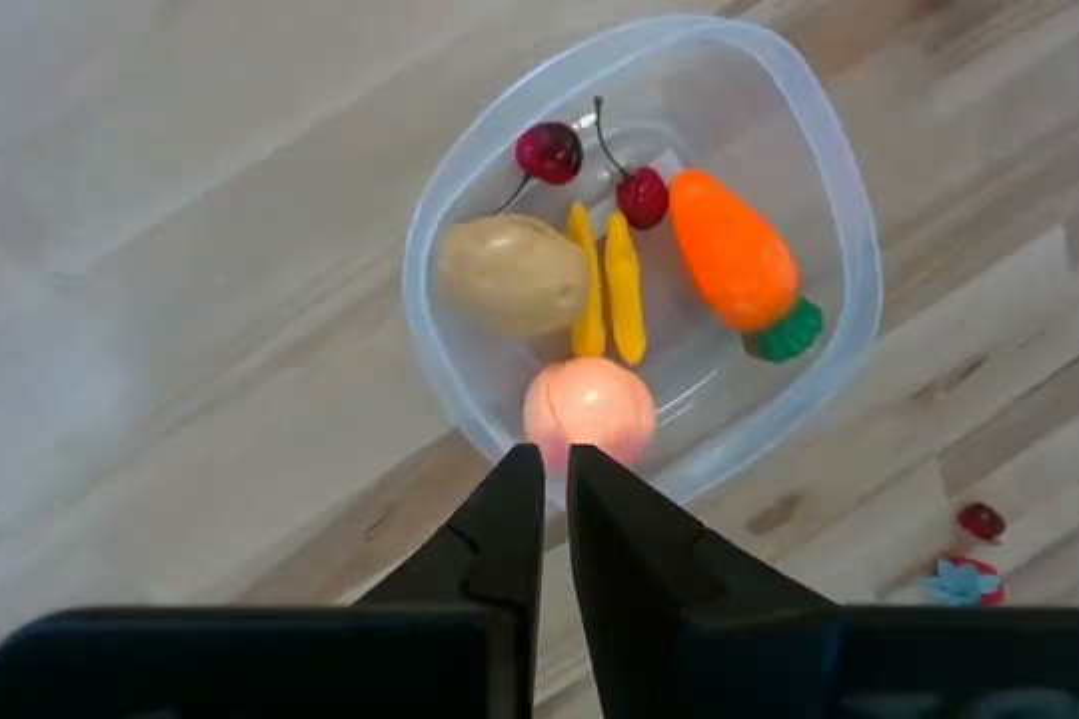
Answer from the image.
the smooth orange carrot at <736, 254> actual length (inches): 2.7
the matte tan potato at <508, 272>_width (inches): 2.2
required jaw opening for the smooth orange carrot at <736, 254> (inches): 1.4
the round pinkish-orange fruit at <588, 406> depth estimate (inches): 10.1
